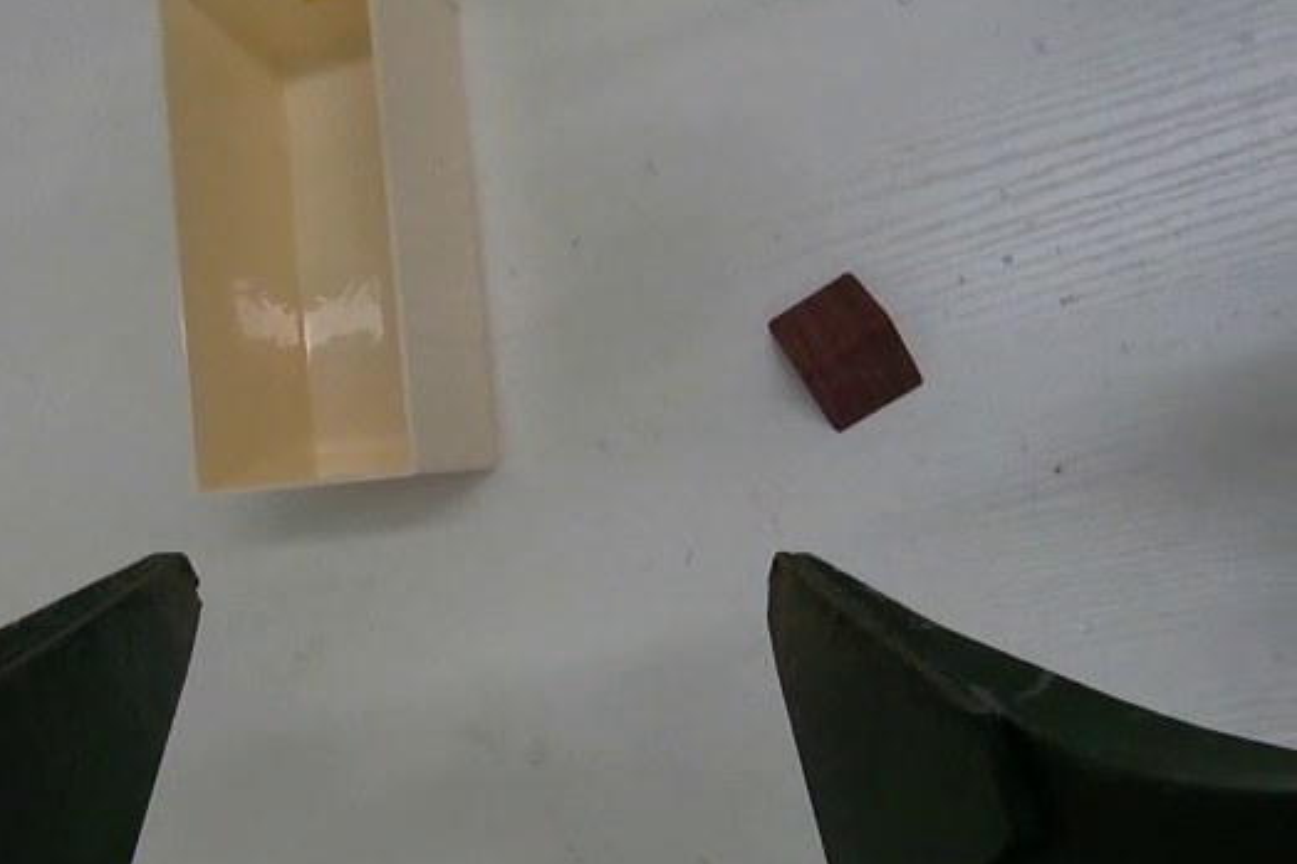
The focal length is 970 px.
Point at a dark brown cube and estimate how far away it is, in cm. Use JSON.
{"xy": [842, 342], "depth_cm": 28.1}
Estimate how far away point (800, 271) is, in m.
0.300
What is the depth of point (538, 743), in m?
0.330
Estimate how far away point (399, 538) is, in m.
0.345
